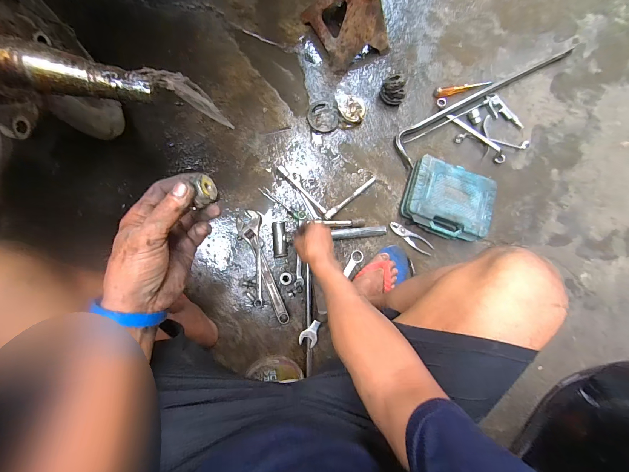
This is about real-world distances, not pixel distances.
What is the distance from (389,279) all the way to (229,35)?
766 millimetres

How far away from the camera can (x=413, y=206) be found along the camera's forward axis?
75.0 centimetres

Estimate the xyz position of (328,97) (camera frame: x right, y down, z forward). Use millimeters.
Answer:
(37, -376, 776)

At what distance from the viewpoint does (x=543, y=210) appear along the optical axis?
879 mm

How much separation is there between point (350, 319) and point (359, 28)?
27.92 inches

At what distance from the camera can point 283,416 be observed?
1.204 ft

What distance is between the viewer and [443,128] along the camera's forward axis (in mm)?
825

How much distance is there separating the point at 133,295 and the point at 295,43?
0.777 metres

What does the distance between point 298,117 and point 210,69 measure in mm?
251

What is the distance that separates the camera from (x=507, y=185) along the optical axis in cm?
85.9

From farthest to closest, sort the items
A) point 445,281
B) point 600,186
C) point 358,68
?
point 600,186 > point 358,68 > point 445,281

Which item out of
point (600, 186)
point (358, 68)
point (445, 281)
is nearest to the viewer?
point (445, 281)

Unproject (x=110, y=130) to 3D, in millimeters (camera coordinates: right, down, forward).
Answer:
(-403, -209, 563)

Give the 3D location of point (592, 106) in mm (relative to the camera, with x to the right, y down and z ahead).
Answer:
(883, -410, 907)

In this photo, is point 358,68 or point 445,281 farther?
point 358,68

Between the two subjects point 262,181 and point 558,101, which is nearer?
point 262,181

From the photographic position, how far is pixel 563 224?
873 millimetres

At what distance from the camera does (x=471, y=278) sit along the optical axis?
0.374m

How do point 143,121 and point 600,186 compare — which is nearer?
point 143,121

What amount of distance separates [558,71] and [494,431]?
1.107 metres

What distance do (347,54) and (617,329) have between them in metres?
1.143

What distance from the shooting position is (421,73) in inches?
32.85

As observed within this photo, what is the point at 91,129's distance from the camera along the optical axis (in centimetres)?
52.3
